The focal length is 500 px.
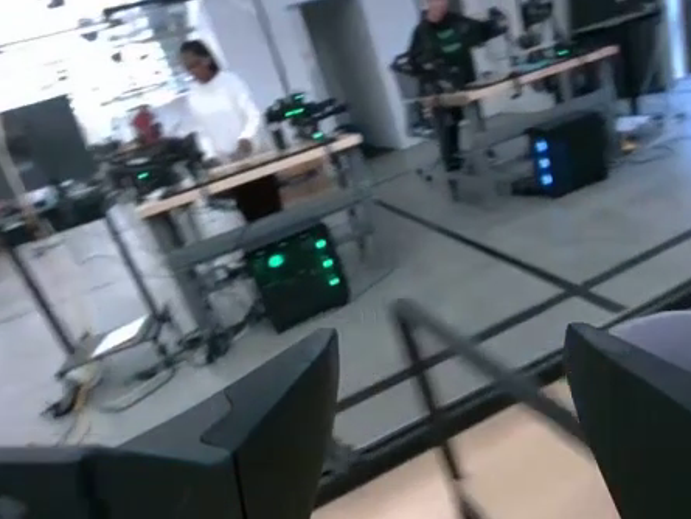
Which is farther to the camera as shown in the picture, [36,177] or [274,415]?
[36,177]

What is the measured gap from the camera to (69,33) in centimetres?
376.0

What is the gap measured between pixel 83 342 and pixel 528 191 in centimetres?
309.3

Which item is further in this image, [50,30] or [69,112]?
[50,30]

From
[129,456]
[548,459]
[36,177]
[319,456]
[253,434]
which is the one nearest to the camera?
[129,456]

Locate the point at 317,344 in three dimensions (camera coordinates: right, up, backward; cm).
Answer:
(-0.5, -1.6, -9.6)

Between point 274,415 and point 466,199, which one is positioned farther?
point 466,199

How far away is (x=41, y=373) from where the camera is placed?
3287mm

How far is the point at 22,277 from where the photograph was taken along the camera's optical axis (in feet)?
10.052

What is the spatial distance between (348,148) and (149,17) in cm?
192.2

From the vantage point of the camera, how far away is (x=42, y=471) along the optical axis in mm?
39

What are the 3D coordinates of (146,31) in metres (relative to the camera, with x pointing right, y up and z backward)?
(-1.391, 1.613, -3.730)

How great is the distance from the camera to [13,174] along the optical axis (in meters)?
2.718

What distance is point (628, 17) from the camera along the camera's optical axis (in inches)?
125.56

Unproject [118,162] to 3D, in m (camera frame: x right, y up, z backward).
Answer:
(-1.286, 0.557, -3.047)

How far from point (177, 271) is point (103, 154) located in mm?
762

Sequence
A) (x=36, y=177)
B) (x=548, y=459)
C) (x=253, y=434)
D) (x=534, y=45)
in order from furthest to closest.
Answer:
1. (x=534, y=45)
2. (x=36, y=177)
3. (x=548, y=459)
4. (x=253, y=434)

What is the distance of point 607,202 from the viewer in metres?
2.882

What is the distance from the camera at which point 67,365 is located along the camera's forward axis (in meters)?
3.091

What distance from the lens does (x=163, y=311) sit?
132.12 inches

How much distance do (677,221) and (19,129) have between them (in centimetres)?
338.4

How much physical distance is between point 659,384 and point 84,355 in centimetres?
346.7

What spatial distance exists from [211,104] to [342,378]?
210.7cm
